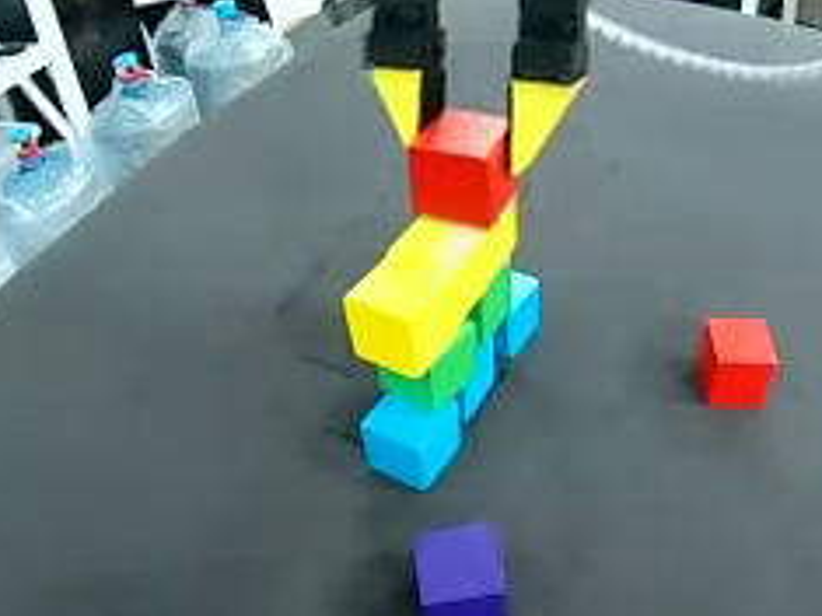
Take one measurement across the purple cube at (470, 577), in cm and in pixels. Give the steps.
Physical size: about 3.2 cm
Edges: (416, 583), (506, 574)
Apparent size = sqrt((506 - 416)^2 + (583 - 574)^2) = 90 px
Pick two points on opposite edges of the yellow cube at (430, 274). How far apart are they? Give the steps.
Physical size: about 3.8 cm
Edges: (397, 245), (470, 310)
Apparent size = sqrt((470 - 397)^2 + (310 - 245)^2) = 98 px
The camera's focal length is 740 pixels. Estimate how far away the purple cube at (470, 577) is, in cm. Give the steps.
Depth = focal length * physical size / apparent size = 740 * 3.2 / 90 = 26.3 cm
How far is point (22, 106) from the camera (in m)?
1.642
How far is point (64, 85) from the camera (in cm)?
149.5
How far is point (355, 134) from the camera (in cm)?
53.5
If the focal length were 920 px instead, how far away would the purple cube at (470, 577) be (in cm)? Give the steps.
Depth = focal length * physical size / apparent size = 920 * 3.2 / 90 = 32.7 cm
